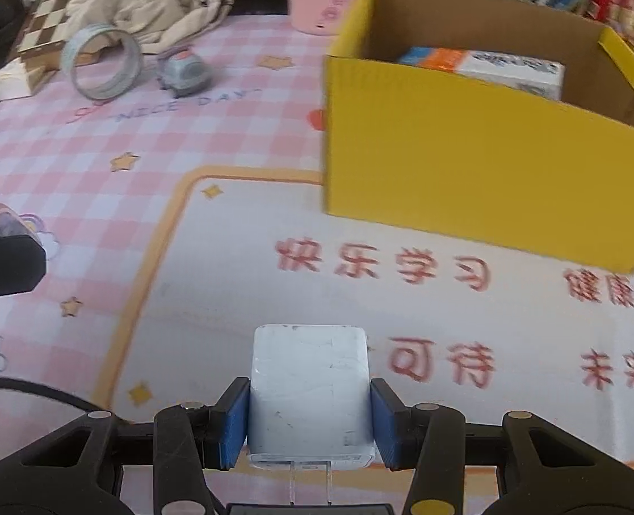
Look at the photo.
Operator: how much behind the rigid white charger @ (x=310, y=392) is the point at (x=11, y=155)
Measure in inches.
Robot: By about 9.1 inches.
Operator: Am I right that the yellow box @ (x=492, y=177) is closer to the camera than the pink checked tablecloth @ (x=53, y=147), or not?
Robot: yes
Operator: Compute the norm of the vector from the rigid white charger @ (x=310, y=392) to the pink checked tablecloth @ (x=53, y=147). Measure in inches.
Robot: roughly 15.1 inches
Operator: distance from camera to the point at (x=349, y=352)? Measure in inches.
Robot: About 5.4 inches from the camera.
Operator: Judging by depth only, is the point at (x=490, y=282) nearer to the viewer than the point at (x=409, y=108)?
Robot: no
Operator: Depth estimate for the point at (x=624, y=443), please. Measure in inches.
Robot: Around 7.4 inches.
